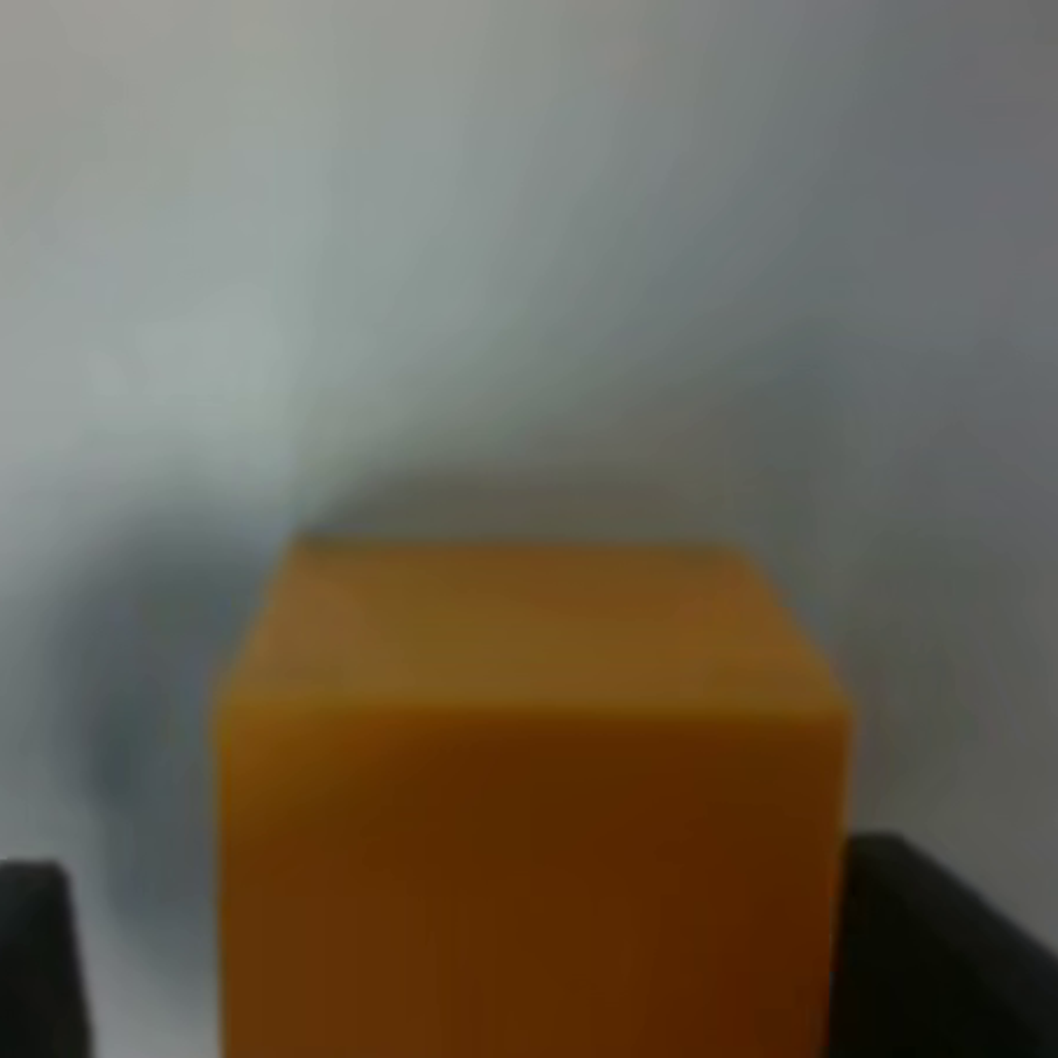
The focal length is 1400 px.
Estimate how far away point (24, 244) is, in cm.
13.0
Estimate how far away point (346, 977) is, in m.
0.099
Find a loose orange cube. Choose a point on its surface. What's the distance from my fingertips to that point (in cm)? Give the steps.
Where the fingertips would meet: pixel (430, 930), depth ≈ 12.0 cm
Loose orange cube: pixel (531, 792), depth ≈ 9.5 cm
Ahead = object depth - fingertip depth = 9.5 - 12.0 = -2.5 cm
Right of the fingertips ≈ 0.6 cm
Down from the fingertips ≈ -1.6 cm
Distance = √(ahead² + right² + down²) = √((-2.5)² + 0.6² + (-1.6)²) = 3.0 cm
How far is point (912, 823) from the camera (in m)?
0.139
